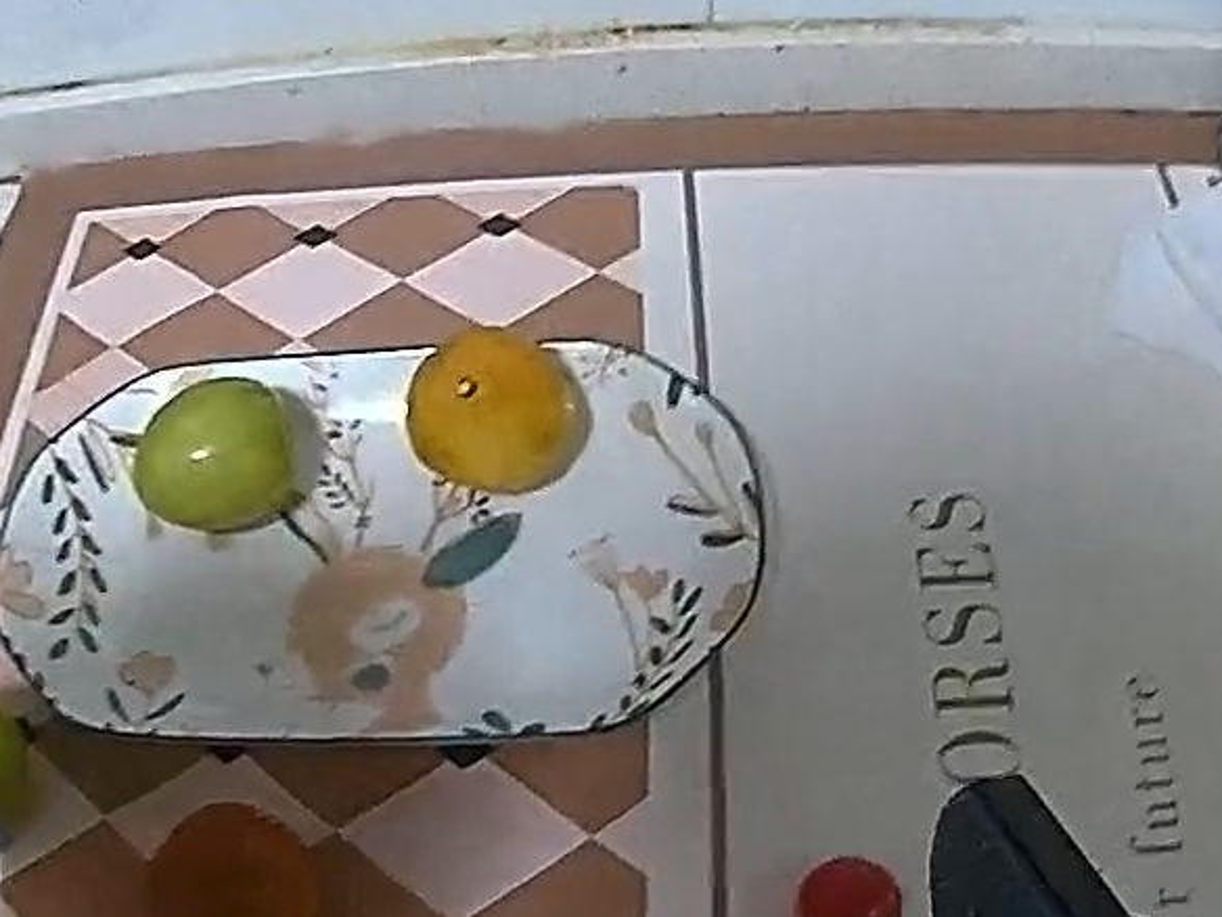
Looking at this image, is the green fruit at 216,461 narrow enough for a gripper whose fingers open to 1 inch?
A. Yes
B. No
B. No
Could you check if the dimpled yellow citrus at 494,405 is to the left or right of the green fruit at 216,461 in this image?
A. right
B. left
A. right
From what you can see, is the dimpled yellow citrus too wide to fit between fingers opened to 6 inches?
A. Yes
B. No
B. No
